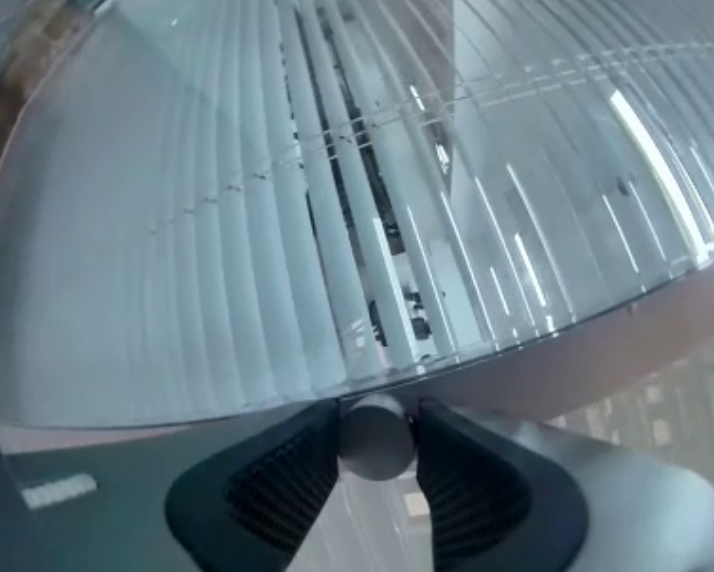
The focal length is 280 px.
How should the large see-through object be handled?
Gently, avoiding knocks and scratches.

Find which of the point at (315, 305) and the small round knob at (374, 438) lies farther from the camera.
the point at (315, 305)

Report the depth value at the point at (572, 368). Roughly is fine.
94 millimeters

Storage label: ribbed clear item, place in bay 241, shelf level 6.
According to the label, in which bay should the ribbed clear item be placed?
Bay 241

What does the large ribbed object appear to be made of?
It appears to be made of clear plastic or glass.

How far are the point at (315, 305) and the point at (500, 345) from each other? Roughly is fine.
85 millimeters

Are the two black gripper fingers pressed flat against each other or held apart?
The two black gripper fingers are held apart.

